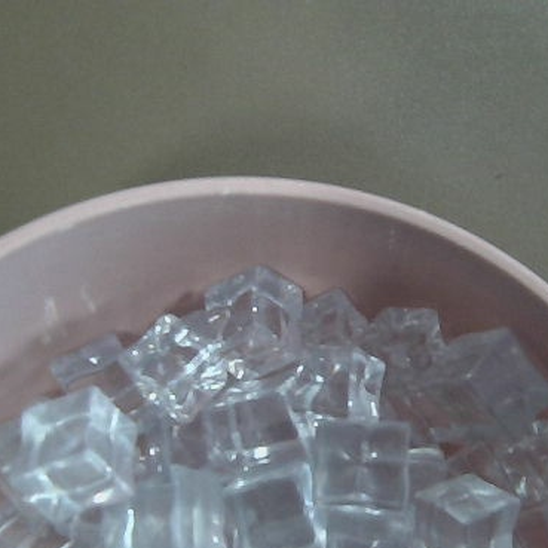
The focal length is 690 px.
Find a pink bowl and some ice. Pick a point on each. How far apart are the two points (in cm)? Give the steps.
Pink bowl: pixel (101, 266), depth ≈ 16.0 cm
Ice: pixel (467, 516), depth ≈ 18.0 cm
Difference in the image plane ≈ 10.8 cm
Depth difference = 18.0 - 16.0 = 2.0 cm
Total distance = √(difference in the image plane² + depth difference²) = √(10.8² + 2.0²) = 11.0 cm
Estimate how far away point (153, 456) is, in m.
0.176
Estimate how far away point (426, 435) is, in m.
0.186
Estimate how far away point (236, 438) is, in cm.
17.7
